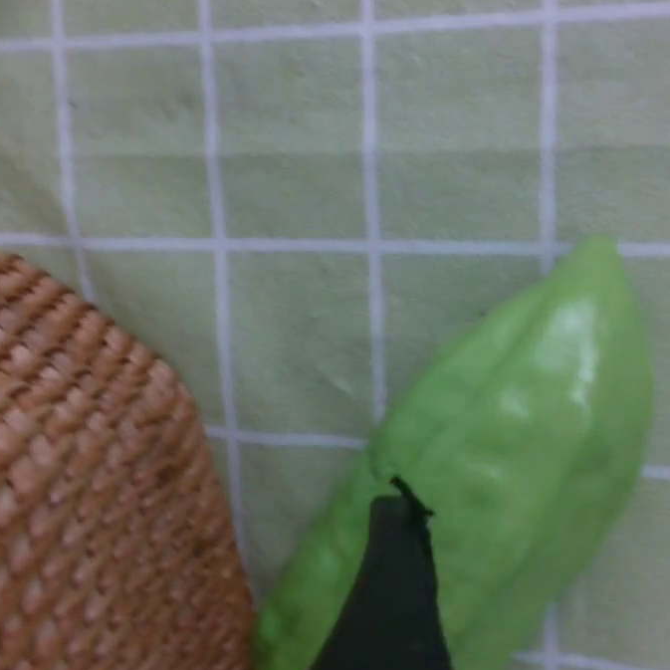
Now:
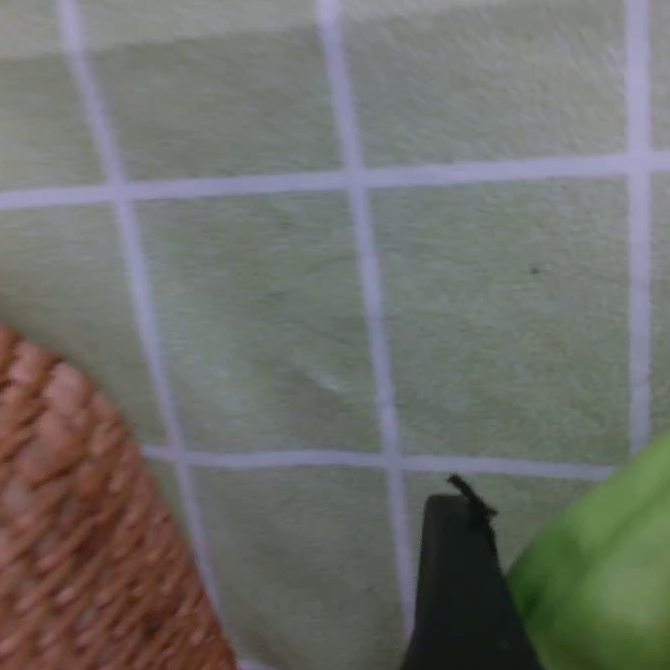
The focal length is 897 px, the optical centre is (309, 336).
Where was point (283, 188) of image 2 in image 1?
[326, 250]
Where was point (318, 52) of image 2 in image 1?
[357, 166]
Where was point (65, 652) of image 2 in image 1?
[143, 539]
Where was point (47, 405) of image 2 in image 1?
[149, 379]
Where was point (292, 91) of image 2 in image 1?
[338, 189]
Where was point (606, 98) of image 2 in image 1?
[529, 209]
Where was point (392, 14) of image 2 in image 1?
[404, 148]
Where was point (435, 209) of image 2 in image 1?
[421, 271]
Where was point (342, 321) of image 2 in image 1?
[355, 342]
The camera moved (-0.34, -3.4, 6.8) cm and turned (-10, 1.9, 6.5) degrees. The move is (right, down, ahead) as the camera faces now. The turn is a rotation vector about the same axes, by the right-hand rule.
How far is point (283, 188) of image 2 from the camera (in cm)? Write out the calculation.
Match in image 1: (326, 250)
Lens distortion: small
With the camera's turn undone = (326, 250) rotated by (10, -1.9, -6.5) degrees = (277, 88)
Disparity in y = 88 − 188 = -100 px
Pixels from centre = 88 − 336 = -248 px
Depth = (focal length × move down − pixels from centre × move ahead) ÷ disparity = (897 × (-3.4) − (-248) × 6.8) ÷ (-100) = (-3049.8 − (-1686.4)) ÷ (-100) = -1363.4 ÷ (-100) = 13.6 cm
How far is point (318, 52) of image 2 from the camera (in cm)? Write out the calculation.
Match in image 1: (357, 166)
Lens distortion: small
With the camera's turn undone = (357, 166) rotated by (10, -1.9, -6.5) degrees = (299, -6)
Disparity in y = -6 − 52 = -58 px
Pixels from centre = -6 − 336 = -342 px
Depth = (focal length × move down − pixels from centre × move ahead) ÷ disparity = (897 × (-3.4) − (-342) × 6.8) ÷ (-58) = (-3049.8 − (-2325.6)) ÷ (-58) = -724.2 ÷ (-58) = 12.5 cm
